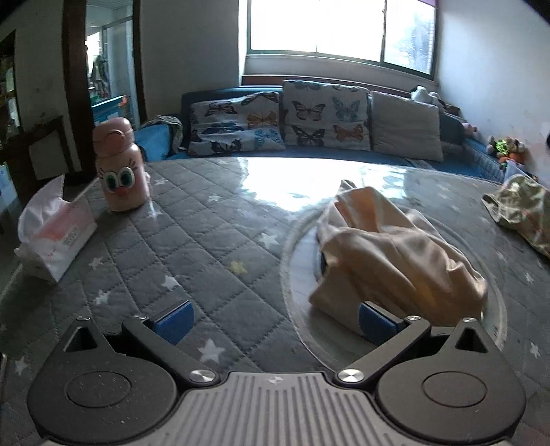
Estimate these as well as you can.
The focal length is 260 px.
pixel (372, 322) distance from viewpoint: 11.6 cm
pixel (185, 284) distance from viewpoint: 26.5 cm
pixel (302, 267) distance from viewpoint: 29.4 cm
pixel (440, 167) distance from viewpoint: 152.4 cm
